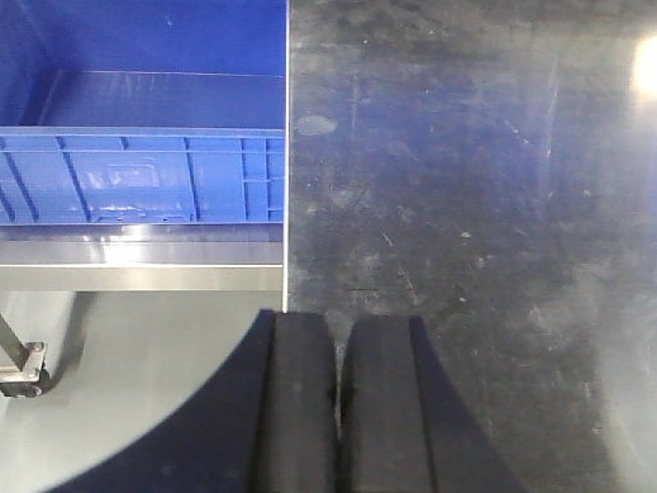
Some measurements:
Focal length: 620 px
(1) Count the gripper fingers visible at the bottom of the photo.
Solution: Two
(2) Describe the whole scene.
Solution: A dark, scuffed, shiny surface fills most of the right side, with bright light reflecting off it. On the left, an empty blue plastic container rests on a metal surface above a pale grey floor. Two dark gripper fingers reach in from the bottom edge.
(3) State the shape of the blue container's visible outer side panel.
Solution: It is roughly rectangular, with raised ribs across it.
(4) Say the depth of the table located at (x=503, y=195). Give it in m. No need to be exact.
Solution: Approximately 0.34 m.
